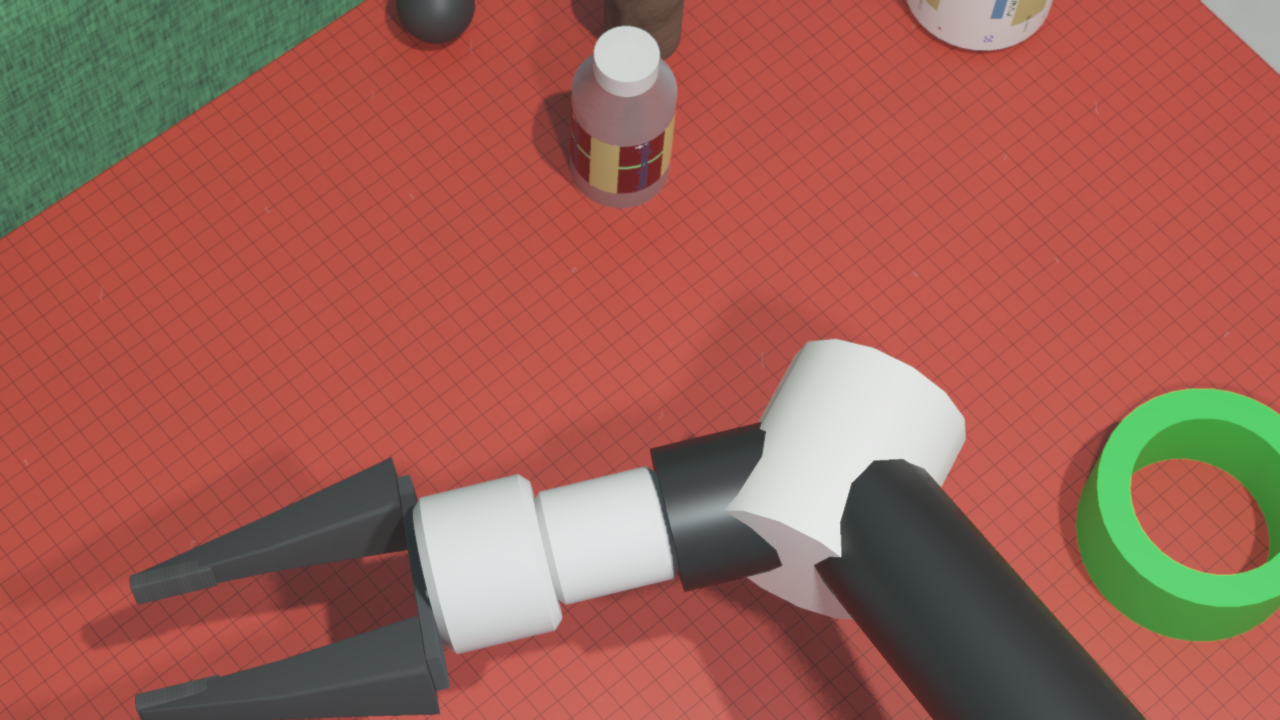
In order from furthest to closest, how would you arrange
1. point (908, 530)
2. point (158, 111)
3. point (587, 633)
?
point (158, 111) > point (587, 633) > point (908, 530)

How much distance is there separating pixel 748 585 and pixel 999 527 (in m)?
0.122

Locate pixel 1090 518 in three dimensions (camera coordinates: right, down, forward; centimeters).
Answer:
(20.5, 7.2, 111.6)

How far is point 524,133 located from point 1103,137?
291 mm

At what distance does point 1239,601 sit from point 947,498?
20.0 cm

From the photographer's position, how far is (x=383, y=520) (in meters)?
1.001

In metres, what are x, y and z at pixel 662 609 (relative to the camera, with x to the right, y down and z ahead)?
(0.010, 0.114, 1.120)

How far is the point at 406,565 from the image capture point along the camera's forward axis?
112.4cm

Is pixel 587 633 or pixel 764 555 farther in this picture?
pixel 587 633

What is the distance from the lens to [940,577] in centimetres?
91.0

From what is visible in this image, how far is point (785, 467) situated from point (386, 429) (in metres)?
0.264

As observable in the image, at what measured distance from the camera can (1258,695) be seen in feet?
3.655

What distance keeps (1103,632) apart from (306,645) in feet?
1.190

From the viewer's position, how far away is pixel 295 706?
3.107 feet

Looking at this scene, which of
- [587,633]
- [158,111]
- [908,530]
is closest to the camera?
[908,530]

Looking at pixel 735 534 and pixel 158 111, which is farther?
pixel 158 111

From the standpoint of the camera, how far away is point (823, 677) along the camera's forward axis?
110.9 centimetres

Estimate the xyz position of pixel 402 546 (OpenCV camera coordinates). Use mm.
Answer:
(-98, 77, 1013)

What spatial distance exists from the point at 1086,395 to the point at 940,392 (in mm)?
220

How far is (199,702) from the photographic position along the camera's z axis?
3.116 ft

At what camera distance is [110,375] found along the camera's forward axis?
3.802ft

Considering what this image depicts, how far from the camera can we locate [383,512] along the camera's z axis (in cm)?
99.8
